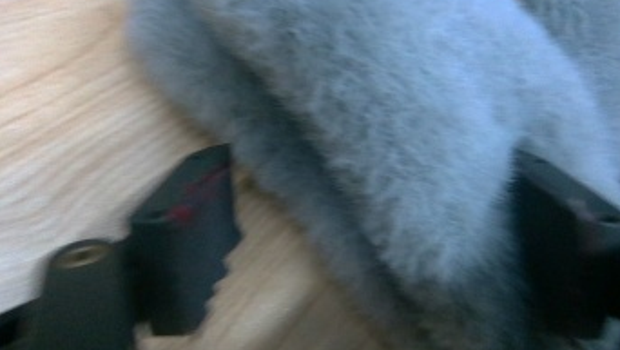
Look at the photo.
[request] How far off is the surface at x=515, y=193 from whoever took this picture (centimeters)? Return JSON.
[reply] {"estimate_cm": 8.4}
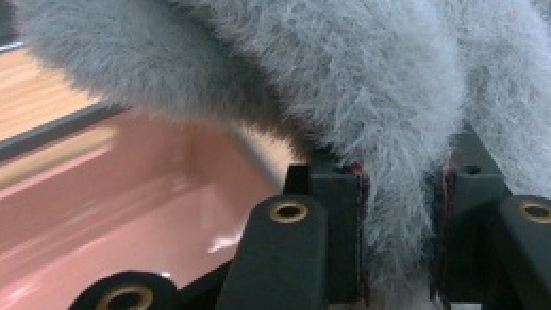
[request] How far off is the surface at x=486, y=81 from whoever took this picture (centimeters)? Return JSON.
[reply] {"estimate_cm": 8.4}
